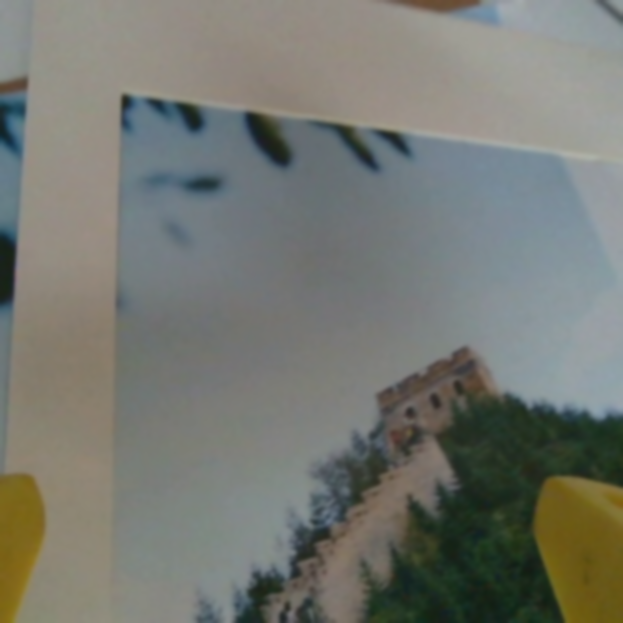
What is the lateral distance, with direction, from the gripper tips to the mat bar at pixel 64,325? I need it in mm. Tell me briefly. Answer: I'd say 59 millimetres to the left.
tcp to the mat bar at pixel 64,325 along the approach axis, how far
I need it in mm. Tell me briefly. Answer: Approximately 50 millimetres.
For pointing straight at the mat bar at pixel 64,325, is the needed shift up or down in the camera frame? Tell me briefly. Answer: Up, in its own frame.
